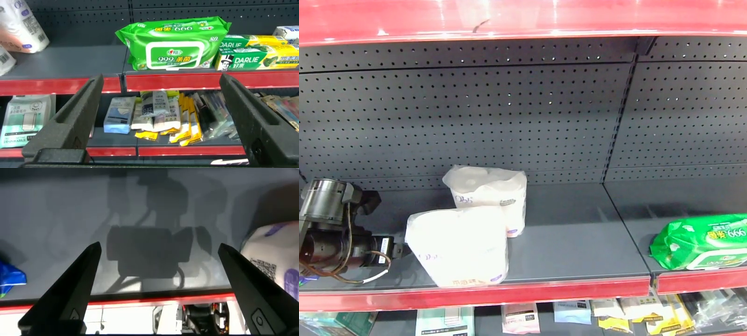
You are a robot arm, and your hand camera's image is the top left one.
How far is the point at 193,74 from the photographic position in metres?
0.378

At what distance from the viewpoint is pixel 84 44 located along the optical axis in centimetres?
48.9

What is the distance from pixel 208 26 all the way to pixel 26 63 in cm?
48.3

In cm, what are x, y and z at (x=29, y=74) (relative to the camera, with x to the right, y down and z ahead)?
(-30.7, -2.5, 38.9)

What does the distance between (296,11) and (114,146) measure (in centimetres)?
91.5

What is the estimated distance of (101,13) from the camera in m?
0.559

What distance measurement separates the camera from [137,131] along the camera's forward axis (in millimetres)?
739

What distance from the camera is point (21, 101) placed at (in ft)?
2.363

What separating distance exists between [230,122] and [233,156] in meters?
0.173

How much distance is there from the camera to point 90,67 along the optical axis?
1.318 ft

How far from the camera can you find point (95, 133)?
0.726 m

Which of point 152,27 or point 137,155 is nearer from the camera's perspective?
point 152,27

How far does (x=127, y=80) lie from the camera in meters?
0.374

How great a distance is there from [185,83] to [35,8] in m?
0.591

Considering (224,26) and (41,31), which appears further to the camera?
(41,31)

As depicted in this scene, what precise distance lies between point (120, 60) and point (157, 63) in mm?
123

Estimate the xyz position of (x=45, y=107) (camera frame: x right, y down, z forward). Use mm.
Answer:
(-479, 105, 706)

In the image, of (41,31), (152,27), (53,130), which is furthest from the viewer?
(41,31)

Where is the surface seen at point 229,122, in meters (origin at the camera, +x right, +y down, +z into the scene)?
(0.414, 0.198, 0.782)

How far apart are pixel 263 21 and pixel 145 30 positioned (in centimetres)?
54.7

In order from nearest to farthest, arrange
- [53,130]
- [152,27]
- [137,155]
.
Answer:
1. [53,130]
2. [152,27]
3. [137,155]

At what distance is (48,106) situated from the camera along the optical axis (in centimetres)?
73.0

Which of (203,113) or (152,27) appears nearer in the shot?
(152,27)
